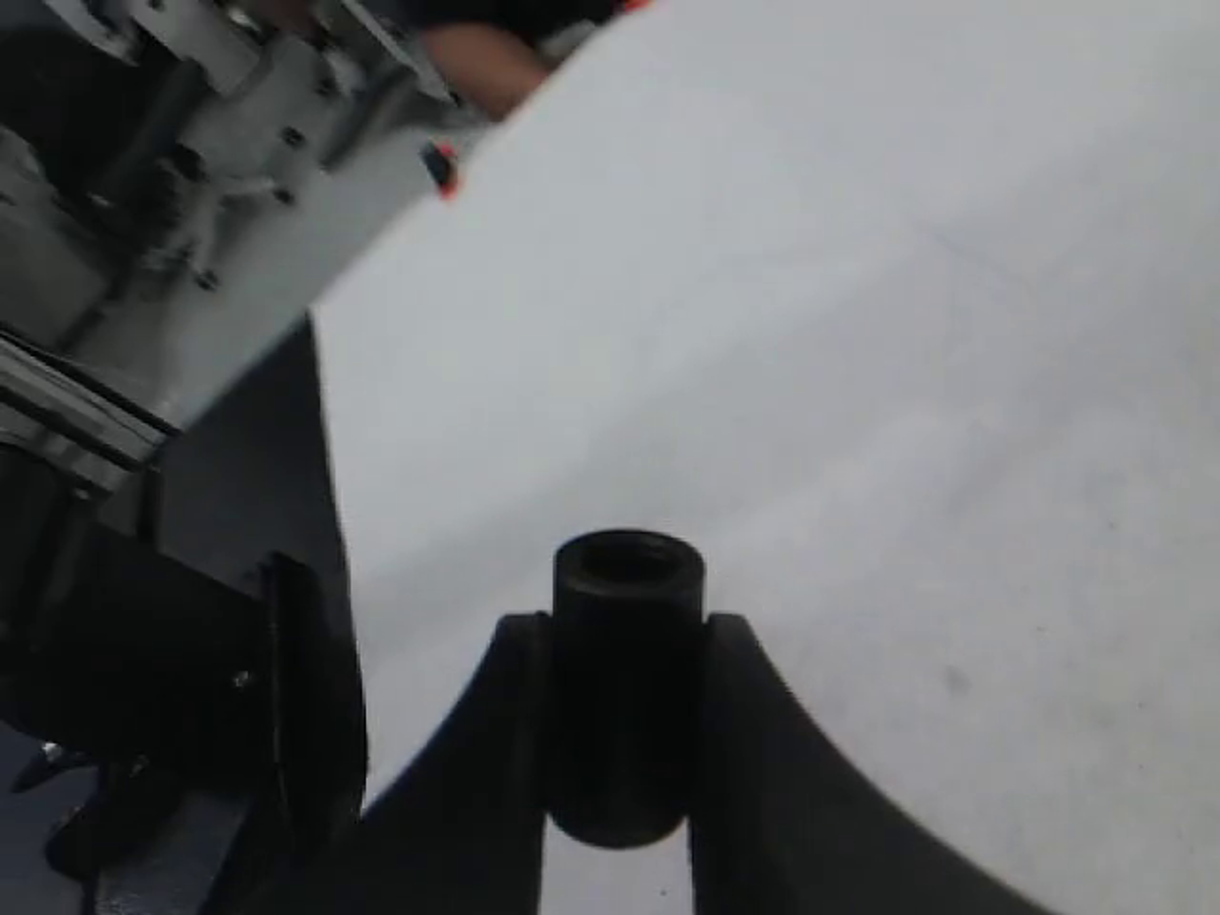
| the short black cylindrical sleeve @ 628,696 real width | 0.7 inches. |
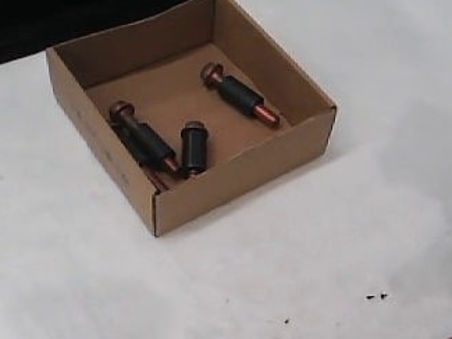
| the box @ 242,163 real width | 6.2 inches. |
